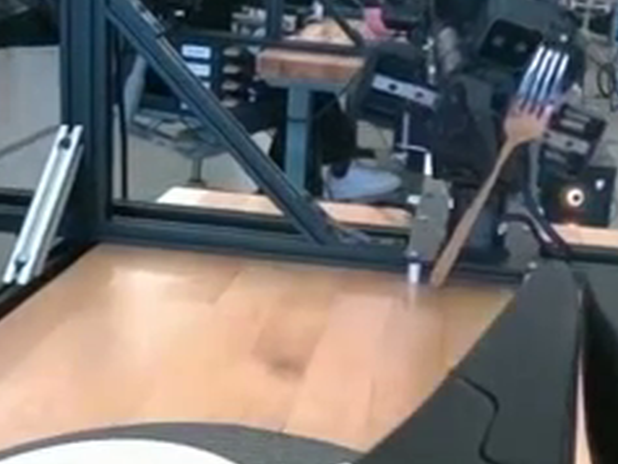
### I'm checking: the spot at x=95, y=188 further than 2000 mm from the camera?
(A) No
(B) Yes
A

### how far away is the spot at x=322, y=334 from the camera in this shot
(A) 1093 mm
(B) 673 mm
B

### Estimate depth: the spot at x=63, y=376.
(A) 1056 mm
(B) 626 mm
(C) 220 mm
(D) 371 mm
B

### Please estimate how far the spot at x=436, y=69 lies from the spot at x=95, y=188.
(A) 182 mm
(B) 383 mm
B

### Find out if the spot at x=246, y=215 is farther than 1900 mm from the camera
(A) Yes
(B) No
B

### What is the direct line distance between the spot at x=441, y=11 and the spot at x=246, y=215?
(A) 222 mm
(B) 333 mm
B

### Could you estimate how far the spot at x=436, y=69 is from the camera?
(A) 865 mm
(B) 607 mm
B

